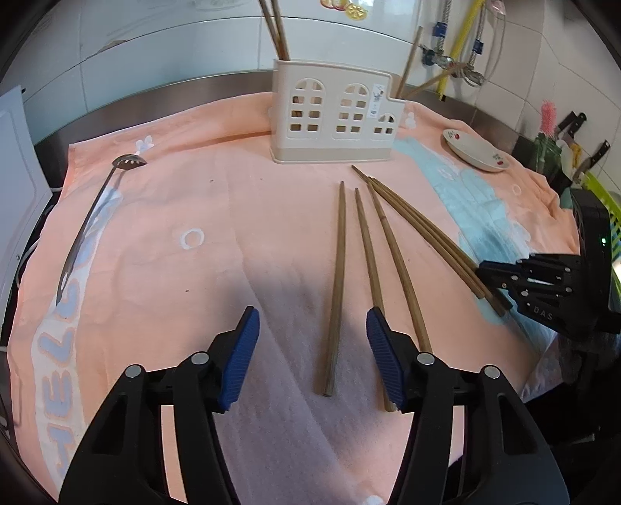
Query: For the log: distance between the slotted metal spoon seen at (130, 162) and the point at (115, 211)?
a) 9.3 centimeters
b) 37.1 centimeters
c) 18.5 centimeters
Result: a
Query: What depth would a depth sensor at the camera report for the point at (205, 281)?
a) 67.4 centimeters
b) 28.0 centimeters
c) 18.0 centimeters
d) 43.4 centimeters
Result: c
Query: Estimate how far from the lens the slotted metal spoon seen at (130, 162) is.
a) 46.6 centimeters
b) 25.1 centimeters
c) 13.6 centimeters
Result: b
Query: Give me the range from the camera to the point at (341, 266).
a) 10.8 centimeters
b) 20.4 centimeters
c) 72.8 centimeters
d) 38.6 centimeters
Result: b
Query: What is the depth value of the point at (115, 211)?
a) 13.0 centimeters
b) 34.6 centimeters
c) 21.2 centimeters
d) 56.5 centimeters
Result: c
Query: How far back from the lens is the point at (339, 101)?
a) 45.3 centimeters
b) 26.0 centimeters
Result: b
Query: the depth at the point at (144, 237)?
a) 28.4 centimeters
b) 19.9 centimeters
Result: b
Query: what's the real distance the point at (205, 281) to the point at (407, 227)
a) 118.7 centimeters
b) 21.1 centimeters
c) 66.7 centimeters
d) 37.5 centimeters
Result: b
